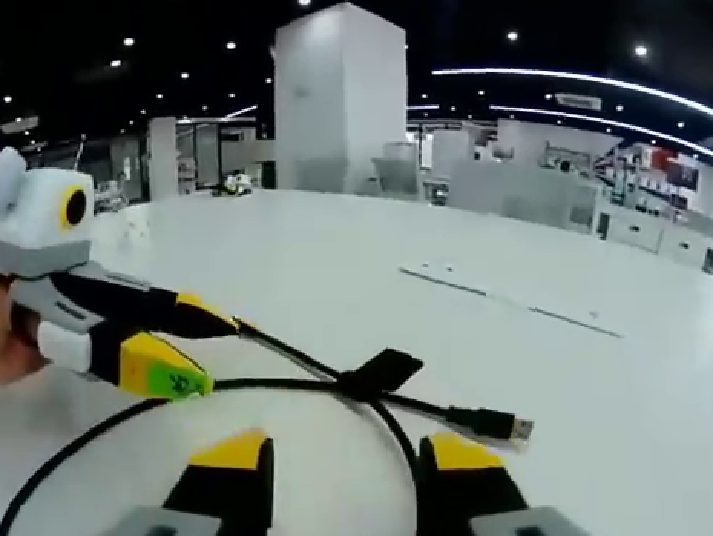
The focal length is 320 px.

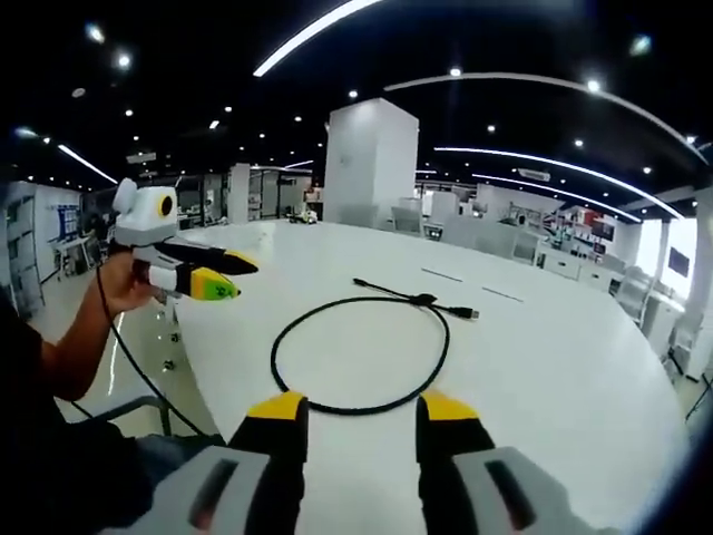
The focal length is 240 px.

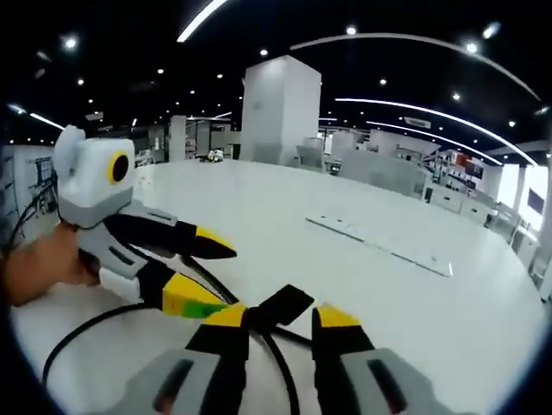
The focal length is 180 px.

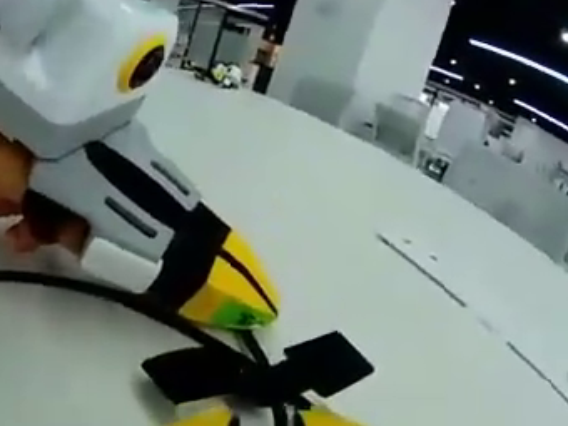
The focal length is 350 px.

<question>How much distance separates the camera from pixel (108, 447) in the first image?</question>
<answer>Approximately 13.1 centimetres.</answer>
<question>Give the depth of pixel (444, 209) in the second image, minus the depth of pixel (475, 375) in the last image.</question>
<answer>227.6 centimetres.</answer>
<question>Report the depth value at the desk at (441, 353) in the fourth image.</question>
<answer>Approximately 21.5 centimetres.</answer>
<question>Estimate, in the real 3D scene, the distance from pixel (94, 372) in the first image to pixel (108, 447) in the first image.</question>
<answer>Approximately 6.6 centimetres.</answer>
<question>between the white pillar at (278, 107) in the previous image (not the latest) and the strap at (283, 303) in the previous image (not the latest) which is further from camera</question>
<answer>The white pillar.</answer>
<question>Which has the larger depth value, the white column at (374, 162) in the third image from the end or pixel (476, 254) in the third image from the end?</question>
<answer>The white column at (374, 162) in the third image from the end.</answer>
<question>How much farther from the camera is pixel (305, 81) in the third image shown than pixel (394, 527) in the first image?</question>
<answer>252.3 centimetres.</answer>
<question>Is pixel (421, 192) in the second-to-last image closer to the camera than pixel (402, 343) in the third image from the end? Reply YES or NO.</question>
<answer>NO.</answer>
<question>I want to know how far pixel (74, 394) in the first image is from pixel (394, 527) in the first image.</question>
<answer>Approximately 24.5 centimetres.</answer>
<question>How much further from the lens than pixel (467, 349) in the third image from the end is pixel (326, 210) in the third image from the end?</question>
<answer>Approximately 322.6 centimetres.</answer>
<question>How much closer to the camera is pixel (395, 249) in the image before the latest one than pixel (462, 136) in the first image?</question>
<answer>197.0 centimetres.</answer>
